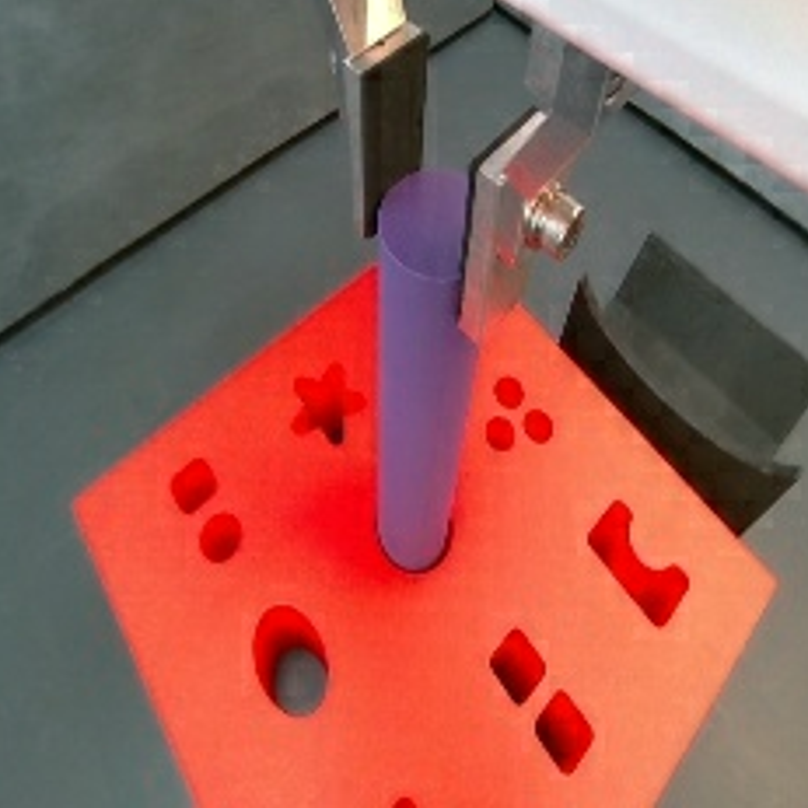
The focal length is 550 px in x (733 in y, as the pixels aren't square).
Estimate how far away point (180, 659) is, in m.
0.218
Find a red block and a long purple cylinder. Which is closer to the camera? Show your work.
Red block: pixel (585, 613), depth ≈ 23.0 cm
Long purple cylinder: pixel (424, 365), depth ≈ 15.3 cm
Comparison: 15.3 < 23.0
Closer: long purple cylinder
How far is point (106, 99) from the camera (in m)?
0.363
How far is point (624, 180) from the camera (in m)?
0.431
